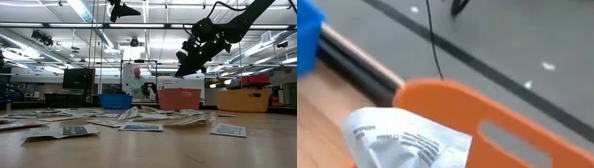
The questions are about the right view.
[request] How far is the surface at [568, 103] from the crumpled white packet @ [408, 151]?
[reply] About 1.596 meters apart.
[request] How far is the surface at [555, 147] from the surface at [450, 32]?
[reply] About 1.694 meters apart.
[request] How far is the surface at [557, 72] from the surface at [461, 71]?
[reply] About 0.421 meters apart.
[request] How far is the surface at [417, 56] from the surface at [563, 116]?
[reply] About 0.661 meters apart.
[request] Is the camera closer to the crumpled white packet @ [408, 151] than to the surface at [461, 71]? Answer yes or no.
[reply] Yes
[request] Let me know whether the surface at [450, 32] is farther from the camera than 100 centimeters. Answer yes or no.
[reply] Yes
